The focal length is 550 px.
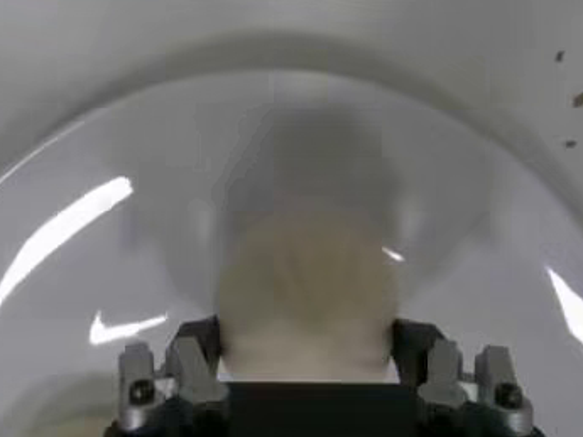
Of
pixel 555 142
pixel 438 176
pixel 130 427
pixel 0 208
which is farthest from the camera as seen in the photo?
pixel 555 142

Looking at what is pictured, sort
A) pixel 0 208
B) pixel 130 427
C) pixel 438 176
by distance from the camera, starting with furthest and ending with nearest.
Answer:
pixel 438 176 > pixel 0 208 > pixel 130 427

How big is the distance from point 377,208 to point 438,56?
0.075 metres

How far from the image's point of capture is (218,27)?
0.784 feet

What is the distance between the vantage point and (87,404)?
238 millimetres

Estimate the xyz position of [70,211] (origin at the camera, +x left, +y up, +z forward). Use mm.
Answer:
(90, 3, 223)

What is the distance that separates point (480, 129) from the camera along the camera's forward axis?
0.826 ft

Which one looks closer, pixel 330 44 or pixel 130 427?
pixel 130 427

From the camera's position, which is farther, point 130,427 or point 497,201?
point 497,201

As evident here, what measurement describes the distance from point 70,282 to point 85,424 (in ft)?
0.187

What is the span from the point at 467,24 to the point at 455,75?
24mm

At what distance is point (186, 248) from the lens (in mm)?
236

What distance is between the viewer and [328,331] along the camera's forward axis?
22.3 cm

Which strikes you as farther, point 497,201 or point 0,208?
point 497,201

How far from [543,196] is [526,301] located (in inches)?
1.86

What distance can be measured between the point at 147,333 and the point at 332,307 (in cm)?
8.0

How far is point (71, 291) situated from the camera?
9.08 inches

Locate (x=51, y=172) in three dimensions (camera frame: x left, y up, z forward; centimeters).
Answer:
(9.5, 1.8, 21.6)

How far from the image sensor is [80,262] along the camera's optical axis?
0.229 m

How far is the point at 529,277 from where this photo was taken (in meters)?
0.247

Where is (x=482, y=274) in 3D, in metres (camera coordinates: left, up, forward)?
(-0.084, -0.024, 0.247)

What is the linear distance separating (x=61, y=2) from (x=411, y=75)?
15.6 cm

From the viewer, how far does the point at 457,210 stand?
24.0 centimetres
